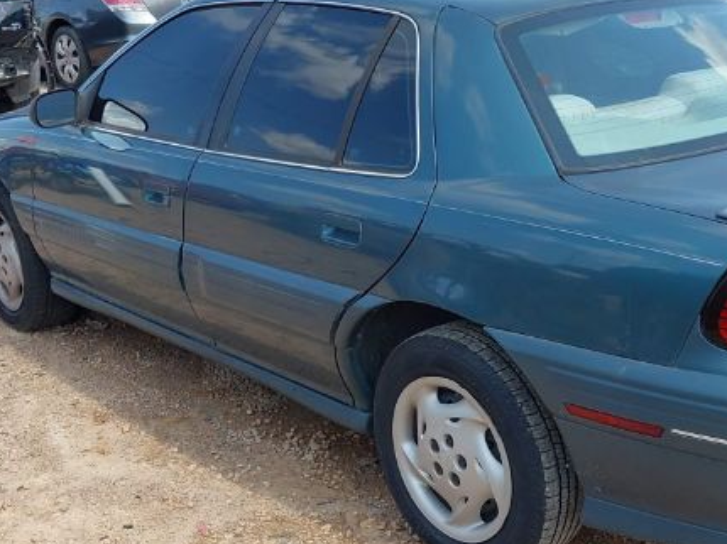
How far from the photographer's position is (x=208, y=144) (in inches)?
158

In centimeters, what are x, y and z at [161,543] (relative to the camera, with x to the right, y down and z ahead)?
(-60, 81, 360)

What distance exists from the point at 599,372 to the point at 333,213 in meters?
1.04

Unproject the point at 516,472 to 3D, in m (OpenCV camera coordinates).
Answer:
(0.38, 0.50, 2.93)

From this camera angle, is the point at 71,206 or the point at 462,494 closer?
the point at 462,494

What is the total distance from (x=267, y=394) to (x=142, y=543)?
3.71ft

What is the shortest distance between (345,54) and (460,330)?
1.01 meters

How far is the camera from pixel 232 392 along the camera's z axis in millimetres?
4708

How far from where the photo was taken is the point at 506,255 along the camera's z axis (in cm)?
288

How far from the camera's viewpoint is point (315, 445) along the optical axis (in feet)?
13.7

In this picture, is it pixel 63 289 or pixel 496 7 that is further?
pixel 63 289

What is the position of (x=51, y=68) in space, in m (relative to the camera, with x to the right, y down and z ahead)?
(-3.08, -2.02, 12.31)

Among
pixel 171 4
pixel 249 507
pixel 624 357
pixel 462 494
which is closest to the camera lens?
pixel 624 357

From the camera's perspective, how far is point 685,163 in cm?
296

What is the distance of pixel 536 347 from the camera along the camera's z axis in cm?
281

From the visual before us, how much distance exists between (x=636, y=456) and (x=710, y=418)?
24cm

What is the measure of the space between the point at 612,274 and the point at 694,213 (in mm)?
227

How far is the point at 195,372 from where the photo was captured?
16.3 ft

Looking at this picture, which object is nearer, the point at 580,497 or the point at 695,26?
the point at 580,497

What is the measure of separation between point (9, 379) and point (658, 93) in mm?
3056

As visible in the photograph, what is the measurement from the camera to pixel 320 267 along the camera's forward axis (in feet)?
11.4

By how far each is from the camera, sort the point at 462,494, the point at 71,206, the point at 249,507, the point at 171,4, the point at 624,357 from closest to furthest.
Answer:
the point at 624,357 → the point at 462,494 → the point at 249,507 → the point at 71,206 → the point at 171,4

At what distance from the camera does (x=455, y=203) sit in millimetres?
3060
